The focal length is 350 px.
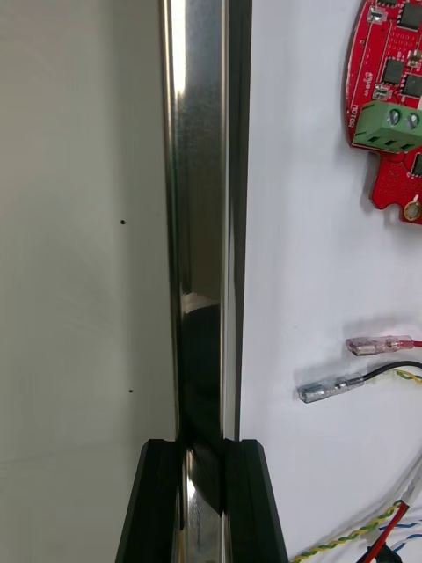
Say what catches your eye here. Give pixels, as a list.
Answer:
- board [387, 106]

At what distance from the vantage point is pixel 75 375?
0.418 feet

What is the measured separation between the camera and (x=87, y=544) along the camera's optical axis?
0.153 metres

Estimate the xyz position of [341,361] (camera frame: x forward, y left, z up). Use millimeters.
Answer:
(145, -58, -34)

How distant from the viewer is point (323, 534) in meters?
0.176

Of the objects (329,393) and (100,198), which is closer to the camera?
(100,198)

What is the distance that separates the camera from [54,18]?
0.093m

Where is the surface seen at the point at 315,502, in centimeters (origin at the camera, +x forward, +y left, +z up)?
(16.8, -5.5, -10.9)

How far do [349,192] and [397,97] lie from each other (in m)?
0.034

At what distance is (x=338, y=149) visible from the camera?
117mm

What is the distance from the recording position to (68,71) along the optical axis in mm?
98

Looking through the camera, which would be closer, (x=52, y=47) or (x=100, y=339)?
(x=52, y=47)

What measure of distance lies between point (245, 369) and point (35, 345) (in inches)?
3.11

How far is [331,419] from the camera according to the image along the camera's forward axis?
0.154 m

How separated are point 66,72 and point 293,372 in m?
0.131

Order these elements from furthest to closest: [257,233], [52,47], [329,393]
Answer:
1. [329,393]
2. [257,233]
3. [52,47]

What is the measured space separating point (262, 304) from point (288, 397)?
0.148 ft

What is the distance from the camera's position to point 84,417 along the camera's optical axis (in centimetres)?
13.3
